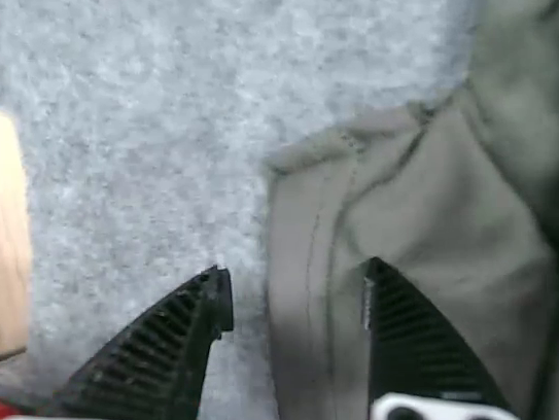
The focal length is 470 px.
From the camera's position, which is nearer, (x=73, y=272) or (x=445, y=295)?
(x=445, y=295)

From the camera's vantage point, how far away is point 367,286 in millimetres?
118

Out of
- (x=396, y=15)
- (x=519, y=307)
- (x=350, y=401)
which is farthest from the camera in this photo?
(x=350, y=401)

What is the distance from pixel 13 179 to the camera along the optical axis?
0.13m

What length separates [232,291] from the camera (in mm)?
136

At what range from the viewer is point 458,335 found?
97 millimetres

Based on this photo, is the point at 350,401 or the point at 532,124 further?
the point at 350,401

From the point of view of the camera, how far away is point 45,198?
13.1 centimetres

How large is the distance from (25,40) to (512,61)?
0.358ft

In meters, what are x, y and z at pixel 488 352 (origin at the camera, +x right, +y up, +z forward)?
(0.054, -0.037, 0.125)

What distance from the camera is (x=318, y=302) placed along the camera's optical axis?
126 mm

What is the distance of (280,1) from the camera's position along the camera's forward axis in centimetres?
9.8

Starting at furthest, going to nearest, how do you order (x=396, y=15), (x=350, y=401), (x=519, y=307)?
(x=350, y=401) > (x=519, y=307) > (x=396, y=15)

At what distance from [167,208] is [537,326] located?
9.9 centimetres

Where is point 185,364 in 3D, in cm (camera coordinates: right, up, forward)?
(-1.9, -3.1, 9.4)

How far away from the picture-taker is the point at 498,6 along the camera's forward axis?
0.09 m

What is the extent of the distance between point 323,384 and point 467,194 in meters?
0.07

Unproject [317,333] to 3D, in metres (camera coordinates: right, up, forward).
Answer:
(0.010, -0.034, 0.130)

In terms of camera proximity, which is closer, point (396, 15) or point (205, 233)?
point (396, 15)

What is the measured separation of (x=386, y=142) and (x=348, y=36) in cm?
2.5

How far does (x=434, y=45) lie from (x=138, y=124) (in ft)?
0.23

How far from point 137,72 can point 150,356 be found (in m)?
0.06

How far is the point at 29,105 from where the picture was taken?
11.8cm
